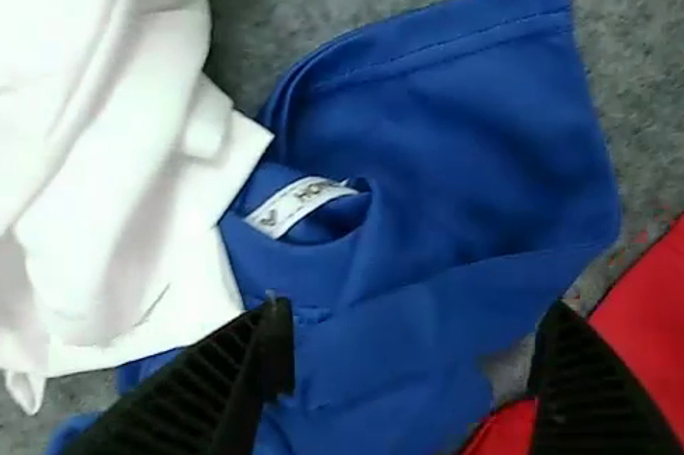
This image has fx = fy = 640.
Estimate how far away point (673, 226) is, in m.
0.213
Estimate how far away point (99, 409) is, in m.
0.228
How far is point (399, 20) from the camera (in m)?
0.189
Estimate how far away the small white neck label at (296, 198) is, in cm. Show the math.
True span ≈ 1.0 cm
Edges: (289, 186), (306, 215)
Span in the image = √((306 − 289)² + (215 − 186)²) = 34 px
Depth = focal length × true span / span in the image = 640 × 1.0 / 34 = 18.8 cm
